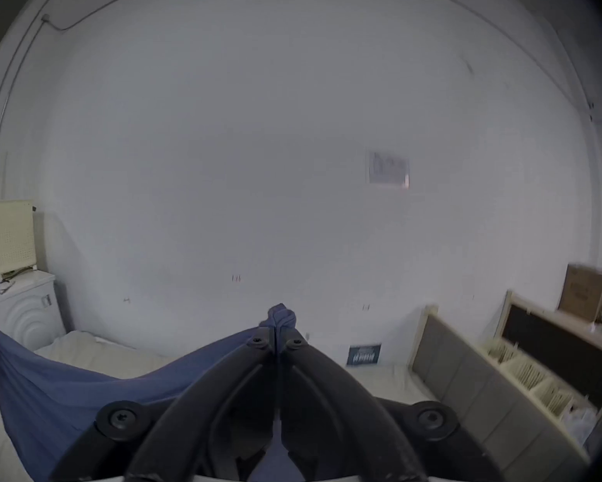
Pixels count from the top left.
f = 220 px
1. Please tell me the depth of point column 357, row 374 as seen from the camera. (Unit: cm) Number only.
95.0
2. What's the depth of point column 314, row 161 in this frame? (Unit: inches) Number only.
35.6
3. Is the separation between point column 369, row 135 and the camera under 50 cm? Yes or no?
no
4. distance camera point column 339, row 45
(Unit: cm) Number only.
82.4
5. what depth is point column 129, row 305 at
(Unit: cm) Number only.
91.8
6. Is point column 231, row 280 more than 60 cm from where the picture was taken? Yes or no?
yes
